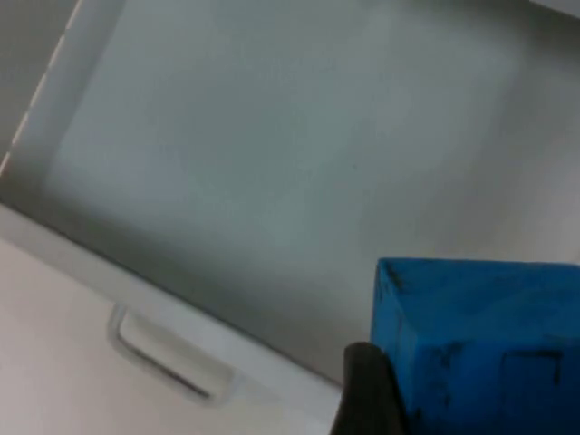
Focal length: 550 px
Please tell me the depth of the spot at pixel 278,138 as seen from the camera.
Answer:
11.8 inches
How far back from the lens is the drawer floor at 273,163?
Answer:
11.7 inches
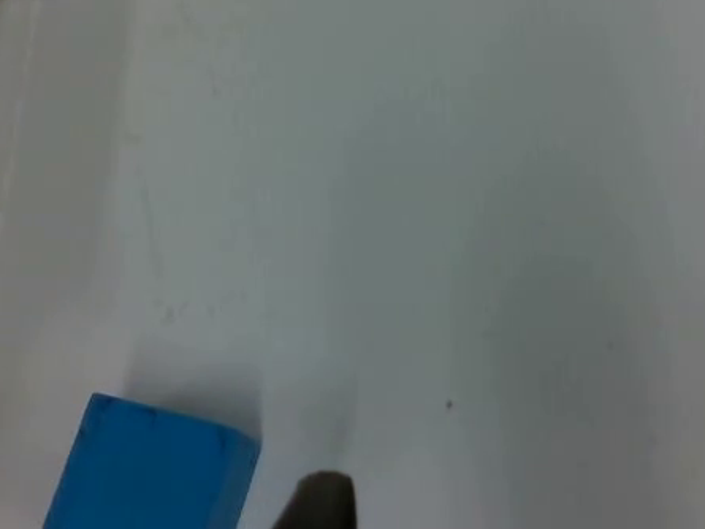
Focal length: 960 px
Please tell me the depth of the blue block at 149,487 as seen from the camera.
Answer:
11.8 inches
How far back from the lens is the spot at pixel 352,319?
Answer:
14.2 inches
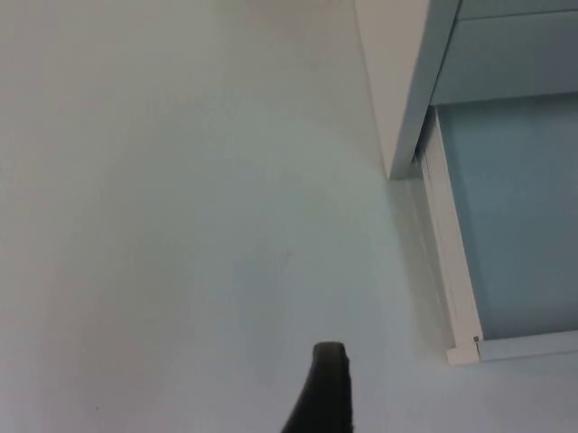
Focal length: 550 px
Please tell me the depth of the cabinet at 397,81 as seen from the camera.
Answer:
15.0 inches
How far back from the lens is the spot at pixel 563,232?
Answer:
17.1 inches
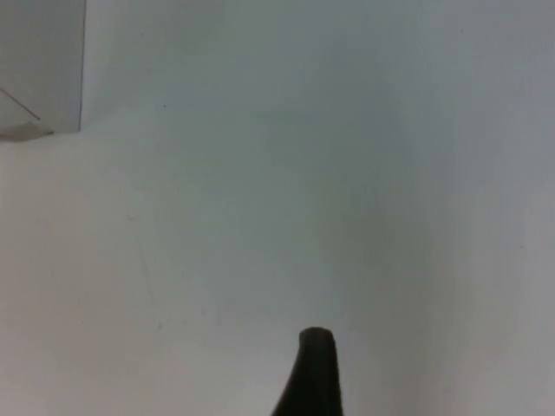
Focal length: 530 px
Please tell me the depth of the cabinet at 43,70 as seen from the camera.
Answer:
13.2 inches
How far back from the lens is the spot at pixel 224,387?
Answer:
13.0 inches
